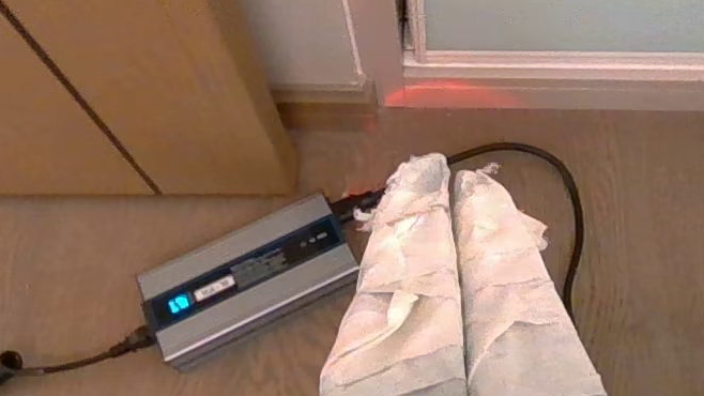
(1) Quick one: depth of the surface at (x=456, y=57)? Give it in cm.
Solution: 79.2 cm
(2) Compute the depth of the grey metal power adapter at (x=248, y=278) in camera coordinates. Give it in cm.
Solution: 72.3 cm
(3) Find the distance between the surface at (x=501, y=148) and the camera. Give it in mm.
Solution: 810 mm
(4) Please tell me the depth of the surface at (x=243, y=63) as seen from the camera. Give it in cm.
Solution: 60.2 cm
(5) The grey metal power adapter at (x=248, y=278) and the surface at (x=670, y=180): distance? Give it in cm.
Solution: 47.8 cm
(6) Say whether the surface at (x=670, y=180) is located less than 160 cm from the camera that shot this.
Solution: yes
